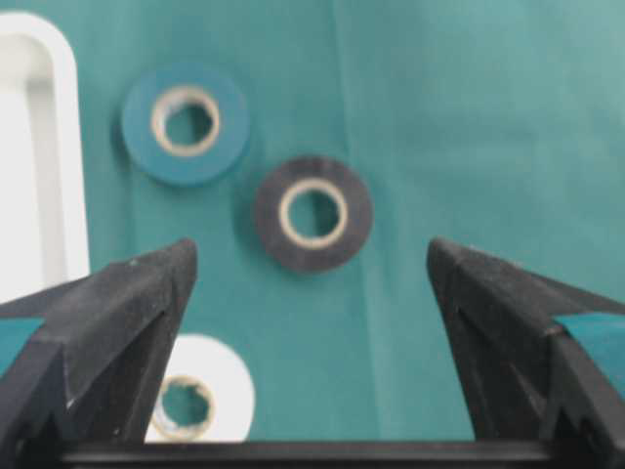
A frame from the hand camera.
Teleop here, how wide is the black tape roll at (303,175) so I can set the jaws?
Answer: 0.066 m
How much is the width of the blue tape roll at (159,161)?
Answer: 0.072 m
